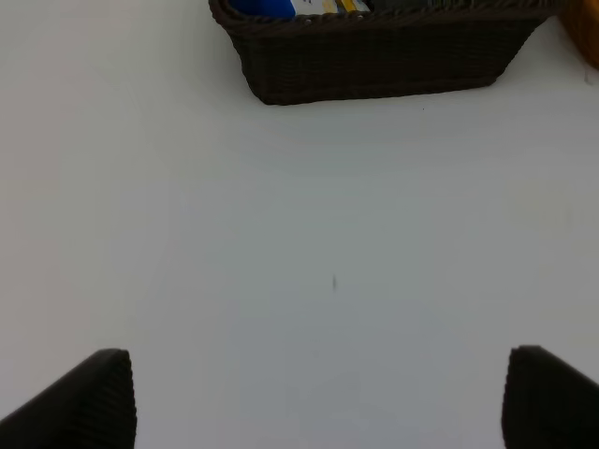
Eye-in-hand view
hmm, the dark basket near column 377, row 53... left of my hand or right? Right, I think.
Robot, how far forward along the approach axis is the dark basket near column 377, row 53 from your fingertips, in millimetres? Around 391 mm forward.
